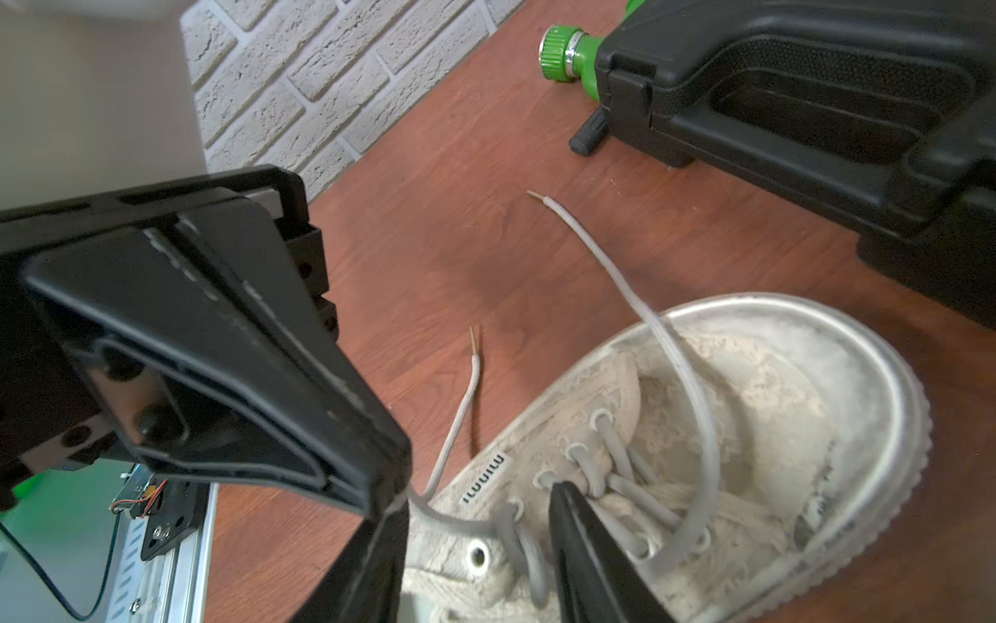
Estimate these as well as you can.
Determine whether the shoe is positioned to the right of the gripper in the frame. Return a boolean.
true
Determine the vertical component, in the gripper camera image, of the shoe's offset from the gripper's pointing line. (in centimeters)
up: 1.2
